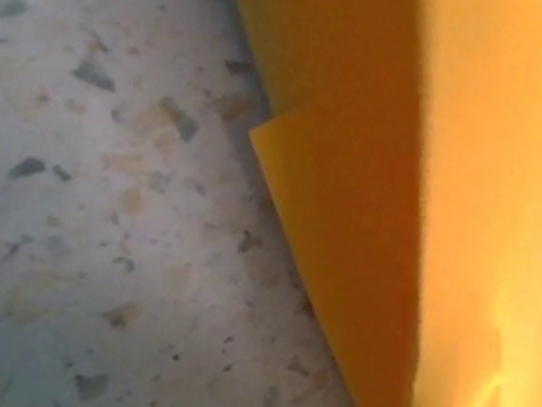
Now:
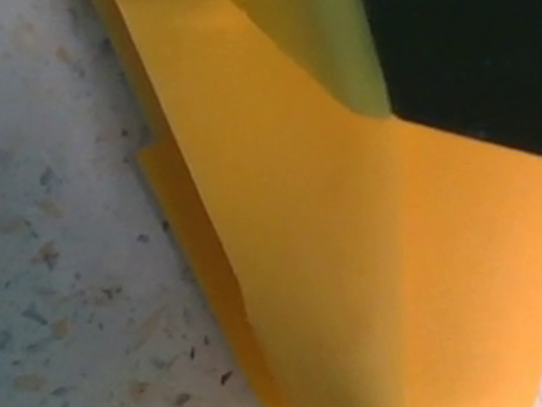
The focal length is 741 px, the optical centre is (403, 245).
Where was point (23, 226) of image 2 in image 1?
[286, 277]
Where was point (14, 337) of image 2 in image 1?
[281, 393]
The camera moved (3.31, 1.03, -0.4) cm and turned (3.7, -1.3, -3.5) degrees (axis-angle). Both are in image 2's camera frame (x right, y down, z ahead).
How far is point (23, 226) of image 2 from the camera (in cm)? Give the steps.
Match in image 1: (286, 277)
Lens distortion: small
Corrected for the turn = (286, 277) rotated by (-3.7, 1.3, 3.5) degrees = (299, 318)
Shift in x = 299 - 23 = 276 px
Pixels from centre = 299 - 403 = -104 px
Depth = (focal length * move right - pixels from centre * move ahead) / shift = (741 * 3.31 - (-104) * (-0.4)) / 276 = (2452.71 - 41.6) / 276 = 2411.11 / 276 = 8.7 cm
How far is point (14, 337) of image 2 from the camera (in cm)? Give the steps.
Match in image 1: (281, 393)
Lens distortion: small
Corrected for the turn = (281, 393) rotated by (-3.7, 1.3, 3.5) degrees = (286, 435)
Shift in x = 286 - 14 = 272 px
Pixels from centre = 286 - 403 = -117 px
Depth = (focal length * move right - pixels from centre * move ahead) / shift = (741 * 3.31 - (-117) * (-0.4)) / 272 = (2452.71 - 46.8) / 272 = 2405.91 / 272 = 8.8 cm
